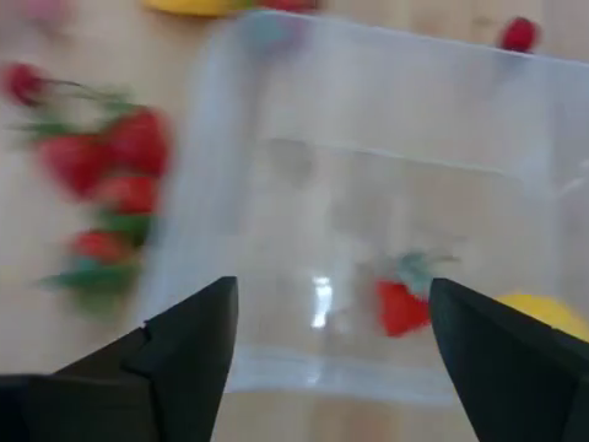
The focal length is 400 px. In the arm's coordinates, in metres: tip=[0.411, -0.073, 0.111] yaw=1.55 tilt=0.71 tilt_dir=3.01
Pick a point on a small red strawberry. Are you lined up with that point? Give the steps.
Small red strawberry: pixel (520, 34)
Going straight down, the gripper lands at: (301, 331)
Error right in the picture ≈ 0.135 m
Error up in the picture ≈ 0.176 m
Picture right, in the arm's axes = (cos(yaw), sin(yaw)) = (cos(1.55), sin(1.55)) = (0.021, 1.000)
Picture up, in the arm's axes = (-sin(yaw), cos(yaw)) = (-1.000, 0.021)
Move = error right * picture right + error up * picture up = 0.135 * (0.021, 1.000) + 0.176 * (-1.000, 0.021) = (-0.173, 0.139) m
Goal = tip + move = (0.411, -0.073) + (-0.173, 0.139) = (0.238, 0.066) m
Distance to move = sqrt((-0.173)^2 + 0.139^2) = 0.222 m
Lined up (within 0.02 m)? 0.222 >= 0.02, so no
